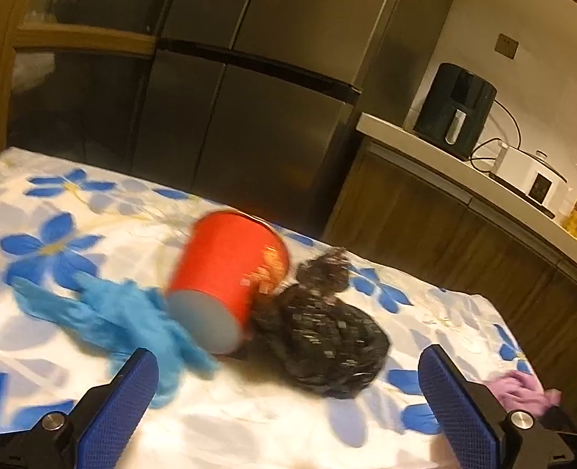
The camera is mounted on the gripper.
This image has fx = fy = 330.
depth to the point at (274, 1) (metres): 0.691
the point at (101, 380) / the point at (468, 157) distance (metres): 1.151
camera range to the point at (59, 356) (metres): 0.141
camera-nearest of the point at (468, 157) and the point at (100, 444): point at (100, 444)
